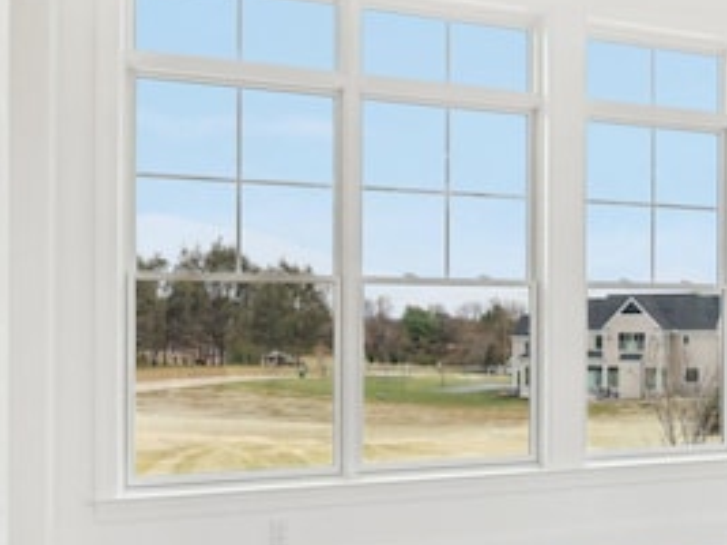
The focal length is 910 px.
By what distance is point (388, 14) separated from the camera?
4.55 m

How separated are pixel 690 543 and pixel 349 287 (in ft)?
7.37

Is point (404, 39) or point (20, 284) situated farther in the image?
point (404, 39)

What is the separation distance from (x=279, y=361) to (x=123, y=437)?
73 cm

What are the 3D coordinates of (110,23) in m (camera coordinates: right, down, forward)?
(-1.02, -1.04, 4.18)

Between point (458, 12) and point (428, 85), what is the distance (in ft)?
1.39

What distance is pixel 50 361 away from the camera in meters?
3.91

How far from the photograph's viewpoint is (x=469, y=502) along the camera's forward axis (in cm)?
436

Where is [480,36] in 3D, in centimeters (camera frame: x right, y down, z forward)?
(61, -119, 463)

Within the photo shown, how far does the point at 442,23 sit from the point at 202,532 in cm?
266

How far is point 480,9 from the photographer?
4586mm

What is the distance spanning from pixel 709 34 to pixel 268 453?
318 centimetres

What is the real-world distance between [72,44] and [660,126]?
2.85 m

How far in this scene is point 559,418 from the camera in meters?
4.46

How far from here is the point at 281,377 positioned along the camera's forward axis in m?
4.35

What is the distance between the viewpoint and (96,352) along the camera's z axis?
4099mm

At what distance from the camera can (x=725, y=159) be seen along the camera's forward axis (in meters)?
4.84

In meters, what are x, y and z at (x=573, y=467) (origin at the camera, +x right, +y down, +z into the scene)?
(1.06, 0.99, 4.45)

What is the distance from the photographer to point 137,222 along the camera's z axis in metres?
4.29
